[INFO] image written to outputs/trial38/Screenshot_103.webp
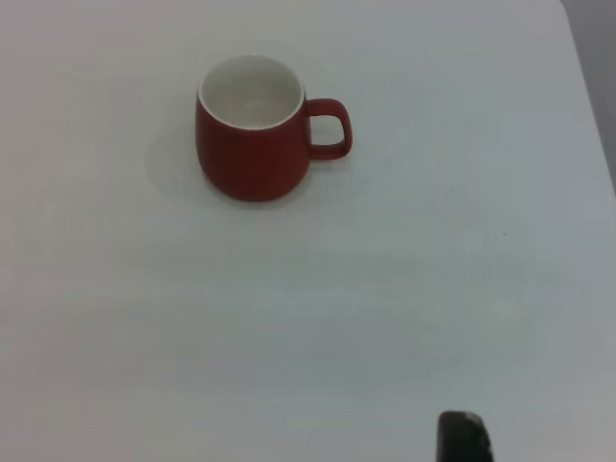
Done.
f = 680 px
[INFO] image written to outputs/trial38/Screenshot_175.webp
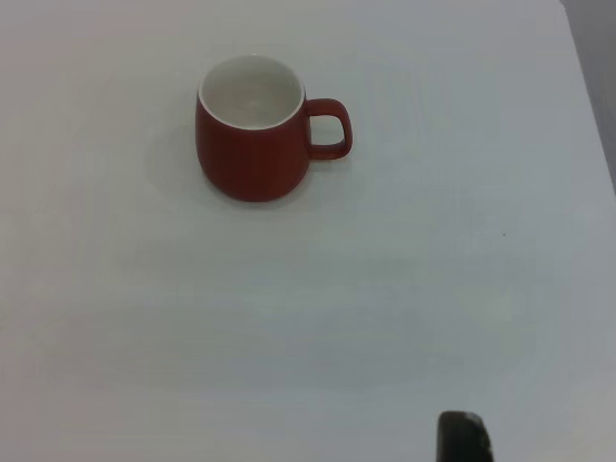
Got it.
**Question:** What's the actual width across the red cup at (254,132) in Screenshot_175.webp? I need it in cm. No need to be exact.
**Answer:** 10

